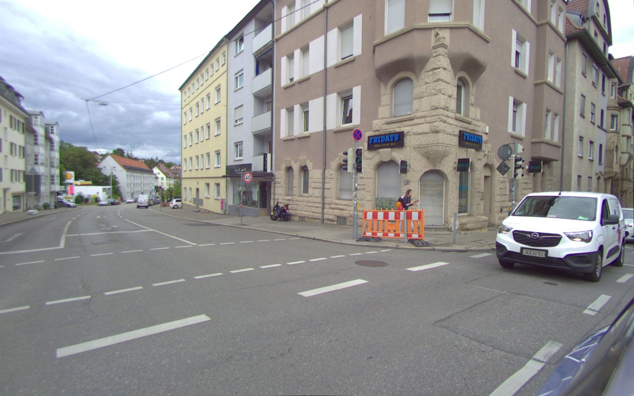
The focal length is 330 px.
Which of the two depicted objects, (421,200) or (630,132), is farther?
(630,132)

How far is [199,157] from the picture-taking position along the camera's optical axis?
36121 mm

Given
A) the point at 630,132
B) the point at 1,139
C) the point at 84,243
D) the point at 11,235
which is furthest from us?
the point at 630,132

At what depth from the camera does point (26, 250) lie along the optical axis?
397 inches

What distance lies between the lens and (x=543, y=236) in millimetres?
6580

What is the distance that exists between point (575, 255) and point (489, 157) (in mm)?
9800

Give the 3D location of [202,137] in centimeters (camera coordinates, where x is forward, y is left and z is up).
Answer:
(3574, 1205, 592)

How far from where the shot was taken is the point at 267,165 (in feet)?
70.8

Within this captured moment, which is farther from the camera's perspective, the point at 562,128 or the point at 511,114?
the point at 562,128

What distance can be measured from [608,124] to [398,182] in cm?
3194

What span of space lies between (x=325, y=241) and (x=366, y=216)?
1690 mm

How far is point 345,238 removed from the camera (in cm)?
1199

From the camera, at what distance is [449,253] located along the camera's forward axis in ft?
30.4

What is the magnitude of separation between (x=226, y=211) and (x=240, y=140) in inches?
244

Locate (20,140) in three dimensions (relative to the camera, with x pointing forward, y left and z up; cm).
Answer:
(4137, 3681, 651)

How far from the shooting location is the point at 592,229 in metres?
6.24

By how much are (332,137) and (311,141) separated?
180 cm

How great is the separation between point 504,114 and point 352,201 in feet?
27.9

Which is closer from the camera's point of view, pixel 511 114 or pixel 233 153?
pixel 511 114

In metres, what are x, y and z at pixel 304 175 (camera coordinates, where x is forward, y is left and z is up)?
(19.63, 0.51, 1.09)

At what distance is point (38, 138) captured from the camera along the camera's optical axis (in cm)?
4629

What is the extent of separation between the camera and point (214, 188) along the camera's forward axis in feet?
104

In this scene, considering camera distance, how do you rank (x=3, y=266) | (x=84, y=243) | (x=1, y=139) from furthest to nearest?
1. (x=1, y=139)
2. (x=84, y=243)
3. (x=3, y=266)
